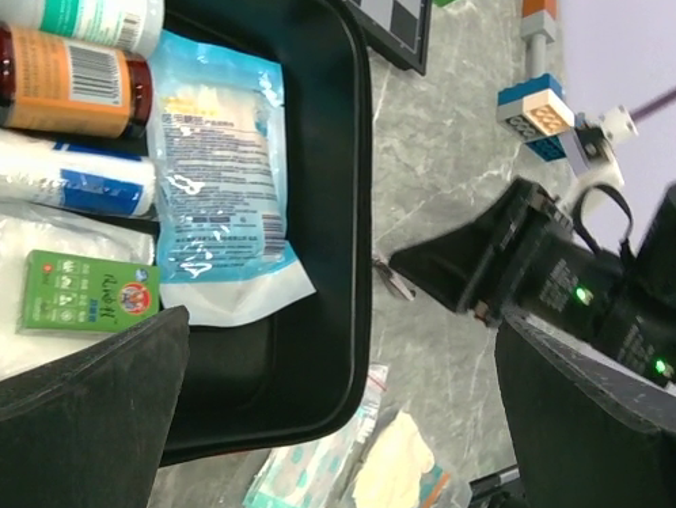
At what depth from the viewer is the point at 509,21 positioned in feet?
2.15

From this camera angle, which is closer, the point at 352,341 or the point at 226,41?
the point at 352,341

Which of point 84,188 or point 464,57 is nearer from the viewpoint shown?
point 84,188

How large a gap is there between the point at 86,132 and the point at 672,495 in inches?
10.75

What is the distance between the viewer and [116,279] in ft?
0.84

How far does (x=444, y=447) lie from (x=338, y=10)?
373 mm

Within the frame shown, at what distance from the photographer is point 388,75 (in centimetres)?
47.8

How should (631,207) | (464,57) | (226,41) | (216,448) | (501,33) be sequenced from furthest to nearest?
(631,207), (501,33), (464,57), (226,41), (216,448)

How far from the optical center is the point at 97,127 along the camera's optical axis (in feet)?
0.85

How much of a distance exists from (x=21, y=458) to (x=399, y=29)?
455 millimetres

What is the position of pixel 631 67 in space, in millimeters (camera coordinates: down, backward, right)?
(-261, -721, 410)

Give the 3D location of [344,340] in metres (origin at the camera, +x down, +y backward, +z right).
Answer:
(0.049, -0.304, 0.004)

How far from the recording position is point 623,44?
734mm

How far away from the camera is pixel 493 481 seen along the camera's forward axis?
0.53 meters

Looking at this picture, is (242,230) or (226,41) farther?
(226,41)

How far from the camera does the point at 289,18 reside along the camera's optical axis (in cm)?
32.7

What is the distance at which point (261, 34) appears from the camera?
0.35 meters

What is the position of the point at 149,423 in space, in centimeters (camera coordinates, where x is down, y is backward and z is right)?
(3.9, -12.4, -4.3)

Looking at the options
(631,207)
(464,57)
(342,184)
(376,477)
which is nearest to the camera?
(342,184)

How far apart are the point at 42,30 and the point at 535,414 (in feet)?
0.86

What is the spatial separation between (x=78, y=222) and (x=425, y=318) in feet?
1.00

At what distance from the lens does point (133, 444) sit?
4.56 inches

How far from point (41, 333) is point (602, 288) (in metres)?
0.30
